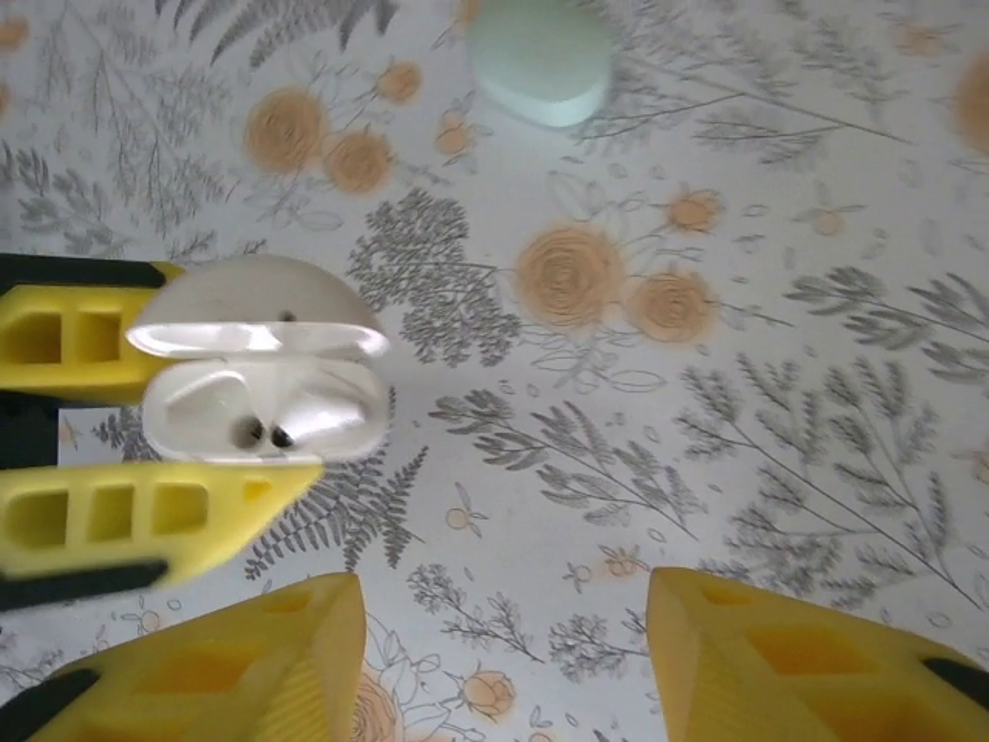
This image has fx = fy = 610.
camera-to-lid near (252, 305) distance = 0.110 meters
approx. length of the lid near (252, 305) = 0.040 meters
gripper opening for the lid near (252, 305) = 0.019 meters
